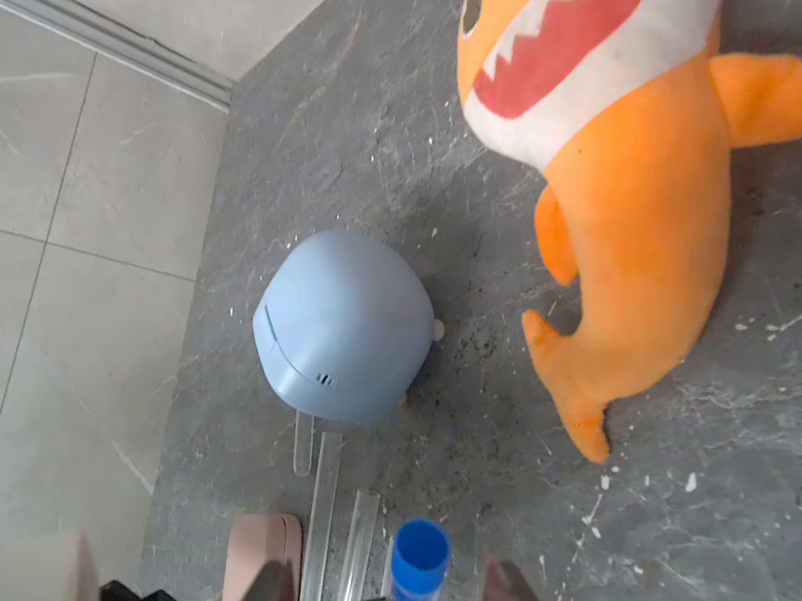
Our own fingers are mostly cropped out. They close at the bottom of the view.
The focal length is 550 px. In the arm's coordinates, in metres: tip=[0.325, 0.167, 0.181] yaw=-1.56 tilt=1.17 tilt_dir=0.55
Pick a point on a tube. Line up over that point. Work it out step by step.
Tube: at (419, 558)
Where the gripper would land: (396, 584)
Gap right in the picture ≈ -0.041 m (as if seen from straight overhead; perspective puts the point's pixel right of the landing spot)
Gap up in the picture ≈ 0.003 m
Picture right, in the arm's axes = (cos(yaw), sin(yaw)) = (cos(-1.56), sin(-1.56)) = (0.011, -1.000)
Picture up, in the arm's axes = (-sin(yaw), cos(yaw)) = (1.000, 0.011)
Move = gap right × picture right + gap up × picture up = -0.041 × (0.011, -1.000) + 0.003 × (1.000, 0.011) = (0.003, 0.041) m
Goal = tip + move = (0.325, 0.167) + (0.003, 0.041) = (0.328, 0.208) m
Distance to move = √(0.003² + 0.041²) = 0.041 m
Lined up before the move (within 0.02 m)? 0.041 ≥ 0.02, so no
